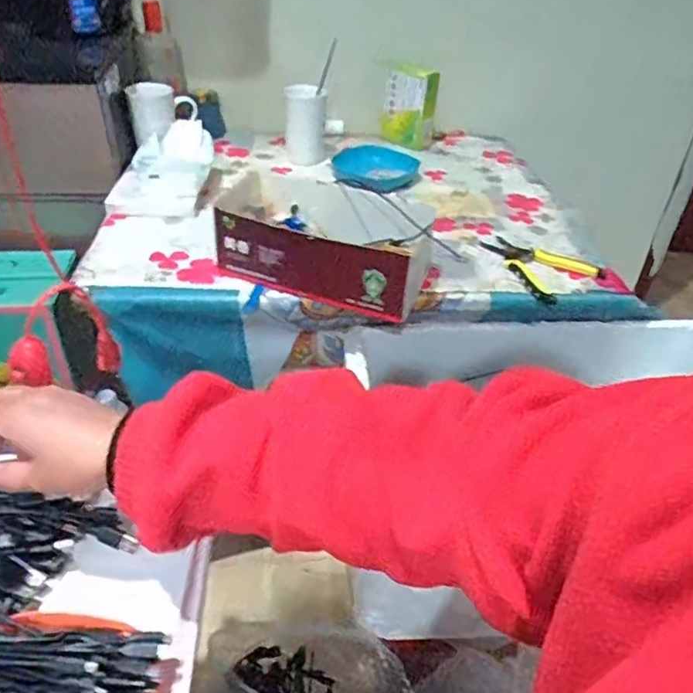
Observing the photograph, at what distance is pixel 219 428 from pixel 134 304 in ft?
1.29

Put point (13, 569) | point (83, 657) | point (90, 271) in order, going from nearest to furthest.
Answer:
1. point (83, 657)
2. point (13, 569)
3. point (90, 271)

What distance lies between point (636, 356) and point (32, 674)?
0.83 metres

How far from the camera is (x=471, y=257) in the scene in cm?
82.2

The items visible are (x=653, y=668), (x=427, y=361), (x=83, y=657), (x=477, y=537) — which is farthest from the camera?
(x=427, y=361)

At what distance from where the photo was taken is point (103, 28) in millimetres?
915

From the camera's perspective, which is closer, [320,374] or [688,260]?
[320,374]

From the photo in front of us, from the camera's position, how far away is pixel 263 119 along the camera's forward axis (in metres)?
1.12

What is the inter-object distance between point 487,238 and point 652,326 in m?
0.26

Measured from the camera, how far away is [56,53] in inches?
34.95

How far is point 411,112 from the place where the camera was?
3.480ft

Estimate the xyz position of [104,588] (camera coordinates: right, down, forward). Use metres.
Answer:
(-0.182, 0.182, 0.451)

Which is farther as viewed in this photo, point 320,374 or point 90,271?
point 90,271

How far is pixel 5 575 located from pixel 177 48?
916mm

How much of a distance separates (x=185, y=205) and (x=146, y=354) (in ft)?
0.79

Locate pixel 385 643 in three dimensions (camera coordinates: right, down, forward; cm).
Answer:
(4.6, 35.2, 70.8)

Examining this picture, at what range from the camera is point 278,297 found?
75.5 centimetres

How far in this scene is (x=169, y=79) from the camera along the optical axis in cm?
104.5

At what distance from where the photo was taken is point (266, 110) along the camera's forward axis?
111.3cm

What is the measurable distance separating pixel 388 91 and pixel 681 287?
3.444 feet

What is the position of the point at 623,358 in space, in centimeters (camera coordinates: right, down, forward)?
(41.0, 1.7, 88.9)

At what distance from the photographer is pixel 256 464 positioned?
1.279ft

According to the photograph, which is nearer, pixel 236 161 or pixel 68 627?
pixel 68 627
